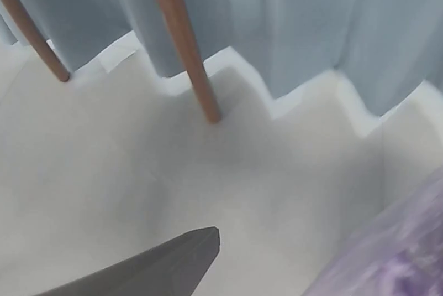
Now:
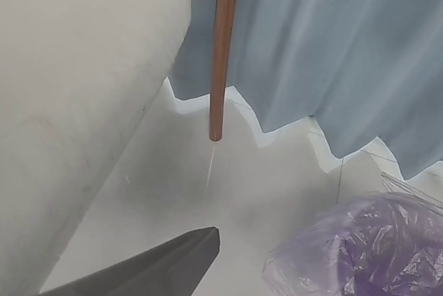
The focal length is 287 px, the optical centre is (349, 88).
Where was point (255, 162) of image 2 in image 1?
[271, 139]
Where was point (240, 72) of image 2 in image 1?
[230, 26]
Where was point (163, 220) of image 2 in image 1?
[164, 234]
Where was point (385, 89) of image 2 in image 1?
[433, 8]
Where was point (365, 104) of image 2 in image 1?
[404, 37]
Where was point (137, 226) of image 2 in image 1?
[135, 246]
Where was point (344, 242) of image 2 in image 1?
[401, 283]
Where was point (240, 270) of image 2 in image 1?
[268, 285]
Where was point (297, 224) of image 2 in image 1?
[335, 213]
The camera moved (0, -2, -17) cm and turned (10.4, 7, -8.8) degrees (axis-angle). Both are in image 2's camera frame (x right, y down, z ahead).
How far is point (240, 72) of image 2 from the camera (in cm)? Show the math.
In image 1: (230, 26)
Lens distortion: too large to triangulate
Depth ≈ 56.7 cm
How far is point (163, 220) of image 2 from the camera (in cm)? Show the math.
In image 1: (164, 234)
Lens distortion: too large to triangulate
Depth ≈ 43.9 cm
